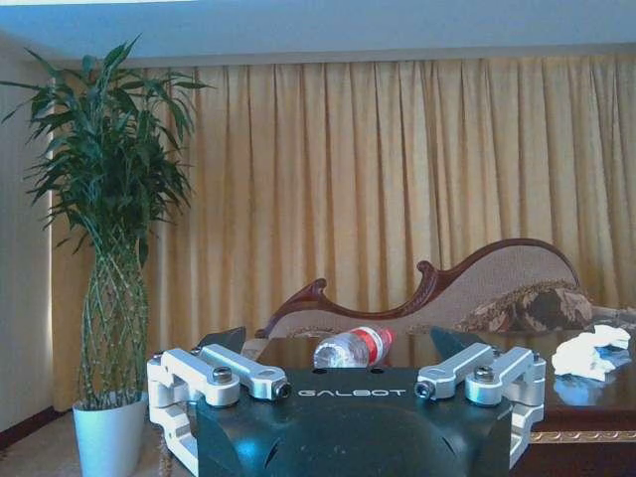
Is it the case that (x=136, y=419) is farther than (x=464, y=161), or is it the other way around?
(x=464, y=161)

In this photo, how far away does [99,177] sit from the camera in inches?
69.38

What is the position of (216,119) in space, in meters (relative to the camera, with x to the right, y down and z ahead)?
(-0.701, -0.841, 2.631)

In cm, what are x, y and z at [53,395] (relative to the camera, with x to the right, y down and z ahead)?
(-174.7, 98.9, 253.3)

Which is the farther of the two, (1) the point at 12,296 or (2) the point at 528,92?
(2) the point at 528,92

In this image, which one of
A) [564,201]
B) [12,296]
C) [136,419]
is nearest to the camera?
[136,419]

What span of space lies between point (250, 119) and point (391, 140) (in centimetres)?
95.3

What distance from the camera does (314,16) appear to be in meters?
2.033

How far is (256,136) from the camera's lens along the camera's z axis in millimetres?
2627

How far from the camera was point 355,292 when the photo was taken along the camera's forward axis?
8.415 ft

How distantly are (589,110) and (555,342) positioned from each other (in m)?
2.585

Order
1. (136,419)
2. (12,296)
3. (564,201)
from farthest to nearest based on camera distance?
(564,201), (12,296), (136,419)

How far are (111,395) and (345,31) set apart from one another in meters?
2.321

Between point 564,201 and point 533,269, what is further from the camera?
point 564,201

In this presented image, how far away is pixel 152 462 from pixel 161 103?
2.145m

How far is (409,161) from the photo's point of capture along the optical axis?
258.5 cm

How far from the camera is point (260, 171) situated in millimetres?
2615

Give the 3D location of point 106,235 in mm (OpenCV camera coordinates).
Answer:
(-1040, -44, 1893)

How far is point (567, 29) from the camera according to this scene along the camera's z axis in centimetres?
223.1

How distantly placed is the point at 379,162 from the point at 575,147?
1352mm

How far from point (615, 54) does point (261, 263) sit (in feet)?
9.275

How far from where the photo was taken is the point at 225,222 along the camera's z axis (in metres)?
2.597

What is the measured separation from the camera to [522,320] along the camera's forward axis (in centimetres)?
174.0
